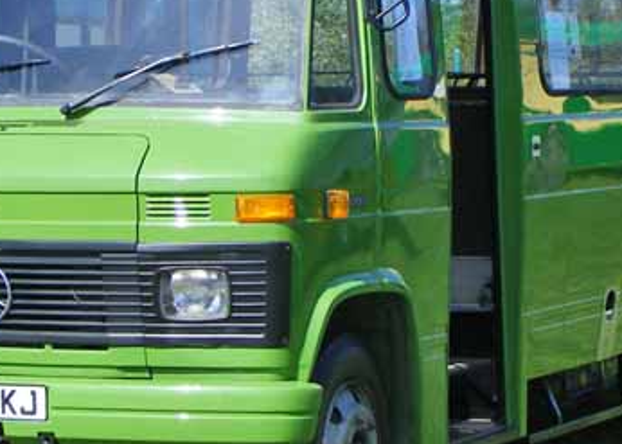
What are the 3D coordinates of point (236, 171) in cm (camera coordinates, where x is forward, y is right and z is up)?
(822, -26, 18)

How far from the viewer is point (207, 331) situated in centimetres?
829

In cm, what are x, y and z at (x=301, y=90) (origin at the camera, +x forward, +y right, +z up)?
(851, -4, 48)

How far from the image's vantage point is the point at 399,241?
9212 mm

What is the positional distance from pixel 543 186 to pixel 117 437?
308cm

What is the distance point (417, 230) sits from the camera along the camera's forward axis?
938cm

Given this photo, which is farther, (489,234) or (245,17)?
(489,234)

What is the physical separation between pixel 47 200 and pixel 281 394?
1.09 m

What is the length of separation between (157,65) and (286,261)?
91cm

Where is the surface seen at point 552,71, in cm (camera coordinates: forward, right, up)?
(1090, 113, 70)

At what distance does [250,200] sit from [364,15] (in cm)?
103

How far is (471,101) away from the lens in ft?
36.2

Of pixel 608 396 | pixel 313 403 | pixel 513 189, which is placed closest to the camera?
pixel 313 403

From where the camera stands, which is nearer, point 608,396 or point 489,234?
point 489,234

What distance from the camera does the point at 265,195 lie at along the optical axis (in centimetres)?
824

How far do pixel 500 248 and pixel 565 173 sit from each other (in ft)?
2.20

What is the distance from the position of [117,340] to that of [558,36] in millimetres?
3542

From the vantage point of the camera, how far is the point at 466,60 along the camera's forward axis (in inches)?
436

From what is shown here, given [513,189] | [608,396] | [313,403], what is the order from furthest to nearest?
1. [608,396]
2. [513,189]
3. [313,403]

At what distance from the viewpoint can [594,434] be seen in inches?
506

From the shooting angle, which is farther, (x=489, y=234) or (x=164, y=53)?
(x=489, y=234)

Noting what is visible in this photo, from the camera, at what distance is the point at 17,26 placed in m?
8.88
